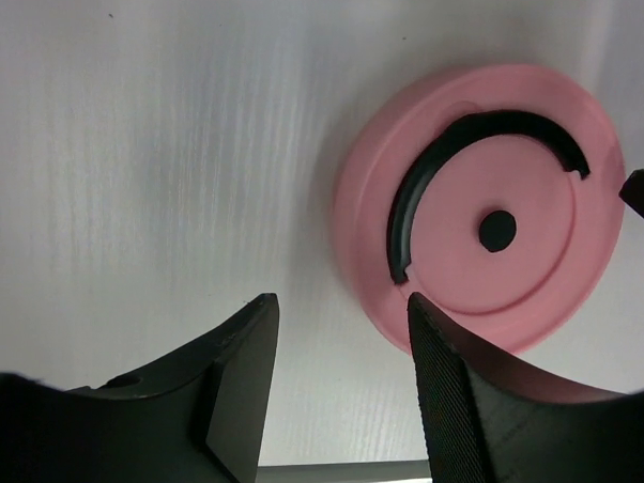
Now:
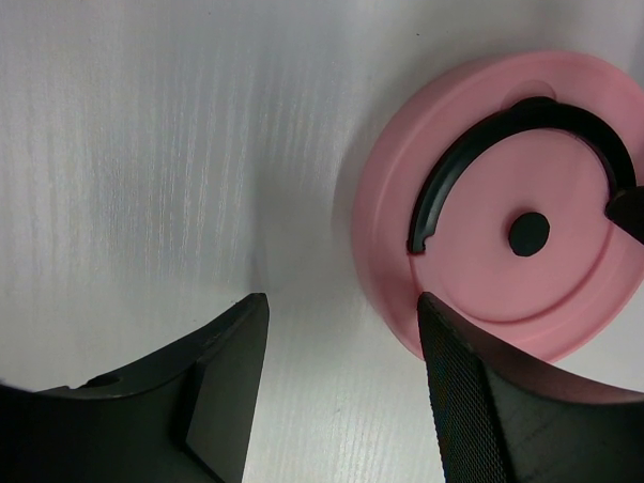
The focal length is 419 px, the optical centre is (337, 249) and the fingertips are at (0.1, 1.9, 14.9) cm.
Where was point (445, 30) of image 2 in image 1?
[424, 37]
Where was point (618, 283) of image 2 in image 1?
[582, 274]
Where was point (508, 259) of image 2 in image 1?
[480, 255]
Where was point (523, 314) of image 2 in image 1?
[496, 305]
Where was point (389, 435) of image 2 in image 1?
[386, 403]
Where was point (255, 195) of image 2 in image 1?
[261, 184]
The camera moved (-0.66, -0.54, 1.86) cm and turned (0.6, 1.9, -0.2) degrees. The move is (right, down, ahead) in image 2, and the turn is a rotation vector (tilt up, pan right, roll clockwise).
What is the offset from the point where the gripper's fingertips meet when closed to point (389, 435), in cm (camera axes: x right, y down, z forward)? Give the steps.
Same point in image 1: (386, 403)
Lens distortion: small
With the camera's turn undone = (386, 403) rotated by (-0.6, -1.9, 0.2) degrees = (372, 408)
Disparity in y = 408 − 435 = -27 px
Pixels from centre = 408 − 249 = 159 px
Depth = (focal length × move down − pixels from centre × move ahead) ÷ disparity = (419 × (-0.54) − 159 × 1.86) ÷ (-27) = (-226.26 − 295.74) ÷ (-27) = -522 ÷ (-27) = 19.3 cm
Right of the camera = (x − centre x) × depth ÷ focal length = (389 − 337) × 19.3 ÷ 419 = 2.4 cm
Down from the camera = (y − centre y) × depth ÷ focal length = (435 − 249) × 19.3 ÷ 419 = 8.6 cm
From the fingertips = (right, down, depth) − fingertips = (2.4, 8.6, 19.3) − (0.1, 1.9, 14.9) = (2.3, 6.7, 4.4) cm
Between the fingers? no
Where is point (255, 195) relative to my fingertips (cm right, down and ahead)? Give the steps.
Same point in image 1: (261, 184)
Lens distortion: small
With the camera's turn undone = (261, 184) rotated by (-0.6, -1.9, 0.2) degrees = (247, 188)
Disparity in x = 247 − 255 = -8 px, too small to triangulate
Depth by eye ≈ 14.3 cm
Right of the camera = (x − centre x) × depth ÷ focal length = (255 − 337) × 14.3 ÷ 419 = -2.8 cm
Down from the camera = (y − centre y) × depth ÷ focal length = (195 − 249) × 14.3 ÷ 419 = -1.8 cm
From the fingertips = (right, down, depth) − fingertips = (-2.8, -1.8, 14.3) − (0.1, 1.9, 14.9) = (-2.9, -3.7, -0.6) cm
Between the fingers? no
